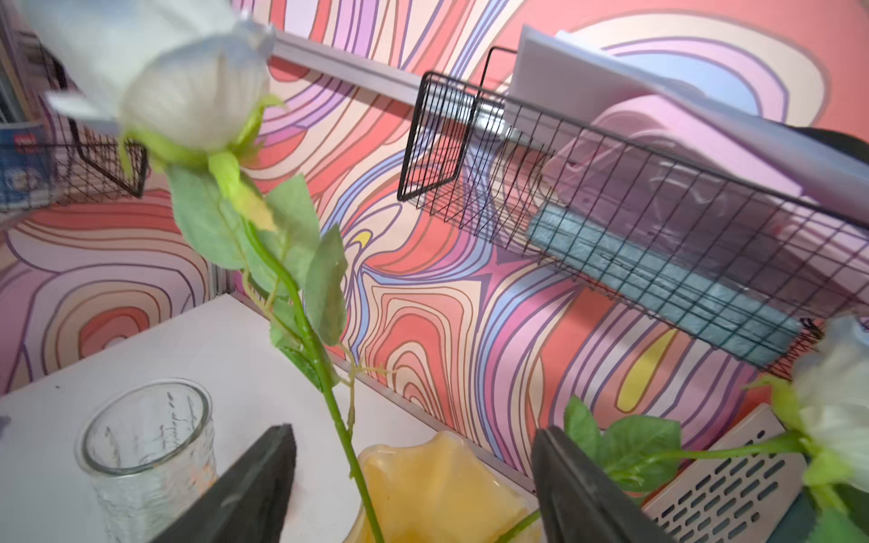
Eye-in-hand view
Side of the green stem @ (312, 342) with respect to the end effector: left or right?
Left
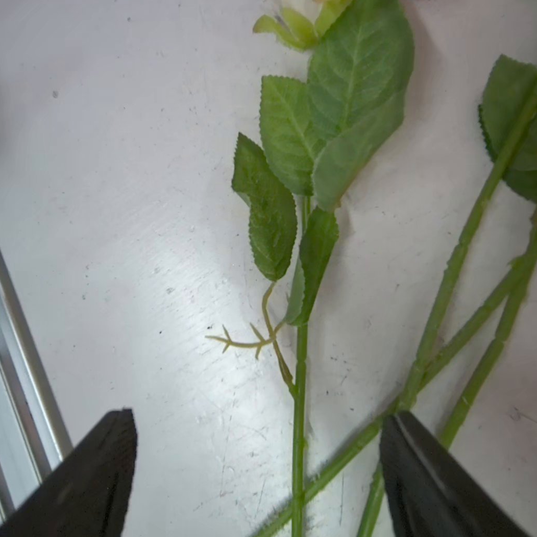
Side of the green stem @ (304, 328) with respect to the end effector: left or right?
Right
